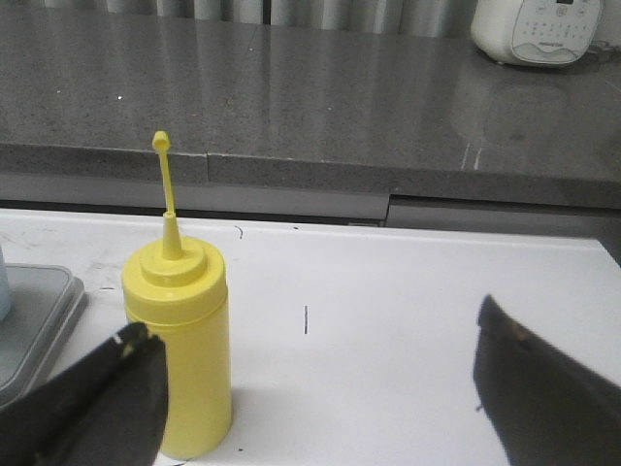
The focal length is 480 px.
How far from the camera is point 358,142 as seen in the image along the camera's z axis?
1.984ft

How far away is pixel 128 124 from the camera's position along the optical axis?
23.62 inches

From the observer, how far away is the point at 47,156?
1.806 ft

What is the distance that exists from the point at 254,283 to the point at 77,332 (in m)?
0.175

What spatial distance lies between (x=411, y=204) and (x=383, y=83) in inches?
11.04

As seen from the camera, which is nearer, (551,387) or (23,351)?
(551,387)

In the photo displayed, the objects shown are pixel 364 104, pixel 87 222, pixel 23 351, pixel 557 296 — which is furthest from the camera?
pixel 364 104

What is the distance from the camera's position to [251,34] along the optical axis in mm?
983

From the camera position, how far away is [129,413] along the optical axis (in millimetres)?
85

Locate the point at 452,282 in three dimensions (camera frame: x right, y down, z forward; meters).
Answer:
(0.164, 0.069, 0.543)

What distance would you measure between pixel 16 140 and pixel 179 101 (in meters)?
0.210

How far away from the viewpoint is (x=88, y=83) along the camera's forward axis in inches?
27.64

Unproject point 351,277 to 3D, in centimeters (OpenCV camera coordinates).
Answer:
(5.0, 6.2, 53.9)

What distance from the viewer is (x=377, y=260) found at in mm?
564

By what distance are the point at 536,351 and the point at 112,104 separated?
66.2 centimetres

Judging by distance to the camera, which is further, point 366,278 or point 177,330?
point 366,278

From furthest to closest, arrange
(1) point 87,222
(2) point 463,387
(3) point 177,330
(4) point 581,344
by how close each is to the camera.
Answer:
(1) point 87,222 → (4) point 581,344 → (2) point 463,387 → (3) point 177,330

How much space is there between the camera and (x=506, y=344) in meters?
0.095

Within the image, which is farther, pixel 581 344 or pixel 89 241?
pixel 89 241

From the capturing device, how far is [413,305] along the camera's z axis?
50.9 centimetres

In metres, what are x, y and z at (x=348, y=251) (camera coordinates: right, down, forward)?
(0.050, 0.036, 0.574)

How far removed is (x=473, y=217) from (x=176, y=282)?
0.451 m

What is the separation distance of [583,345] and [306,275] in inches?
11.35
